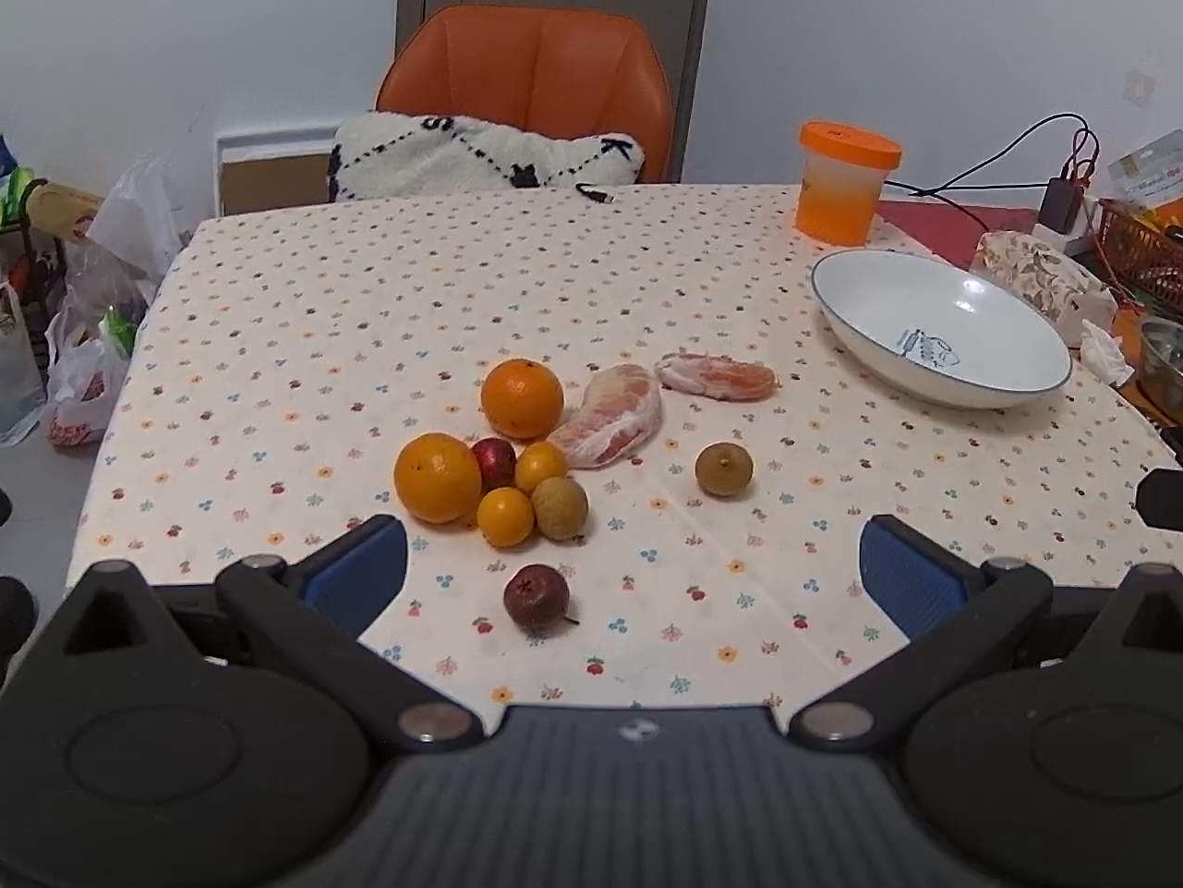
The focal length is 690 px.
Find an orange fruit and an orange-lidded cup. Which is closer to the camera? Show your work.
Orange fruit: at (436, 476), depth ≈ 27.6 cm
Orange-lidded cup: at (846, 164), depth ≈ 60.6 cm
Comparison: 27.6 < 60.6
Closer: orange fruit
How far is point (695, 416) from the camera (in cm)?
38.4
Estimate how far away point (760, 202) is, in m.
0.728
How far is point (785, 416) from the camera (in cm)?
39.3
